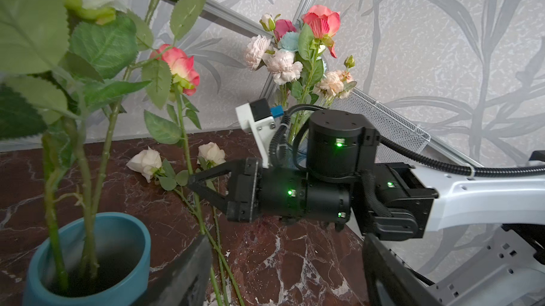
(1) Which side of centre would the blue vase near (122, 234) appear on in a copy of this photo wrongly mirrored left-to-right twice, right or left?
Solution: left
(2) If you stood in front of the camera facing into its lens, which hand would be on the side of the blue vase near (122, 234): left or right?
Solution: right
